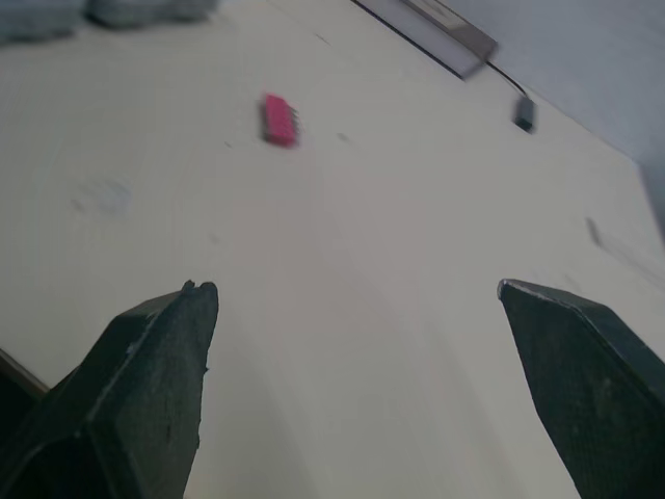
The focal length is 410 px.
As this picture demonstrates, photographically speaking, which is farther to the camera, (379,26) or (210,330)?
(379,26)

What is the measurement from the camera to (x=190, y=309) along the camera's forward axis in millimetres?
85

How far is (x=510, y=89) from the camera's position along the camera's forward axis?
0.680 metres

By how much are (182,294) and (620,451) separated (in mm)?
80

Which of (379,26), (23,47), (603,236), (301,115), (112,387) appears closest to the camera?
(112,387)

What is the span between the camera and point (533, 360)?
86mm

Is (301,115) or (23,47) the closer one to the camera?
(23,47)

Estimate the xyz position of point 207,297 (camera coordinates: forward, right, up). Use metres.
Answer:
(0.097, -0.030, -0.013)

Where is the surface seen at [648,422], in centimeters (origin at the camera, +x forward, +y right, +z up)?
(5.7, 4.4, -2.5)

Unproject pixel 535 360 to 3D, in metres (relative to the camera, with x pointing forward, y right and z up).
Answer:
(0.086, 0.042, -0.025)

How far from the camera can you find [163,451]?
0.065m

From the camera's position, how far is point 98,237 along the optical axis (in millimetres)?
173

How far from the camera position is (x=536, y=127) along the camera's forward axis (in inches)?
23.84

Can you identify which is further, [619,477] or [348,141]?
[348,141]

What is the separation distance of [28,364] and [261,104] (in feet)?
0.737

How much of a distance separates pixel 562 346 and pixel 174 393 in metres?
0.070

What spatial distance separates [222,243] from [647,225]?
573 mm

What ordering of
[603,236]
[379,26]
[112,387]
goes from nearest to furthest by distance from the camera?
[112,387] → [603,236] → [379,26]

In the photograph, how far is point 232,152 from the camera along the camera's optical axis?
0.252 meters

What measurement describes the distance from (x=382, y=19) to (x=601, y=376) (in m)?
0.655

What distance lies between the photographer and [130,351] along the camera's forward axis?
0.062 meters

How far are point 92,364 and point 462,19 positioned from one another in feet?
2.640

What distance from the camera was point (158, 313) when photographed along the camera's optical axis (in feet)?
0.238
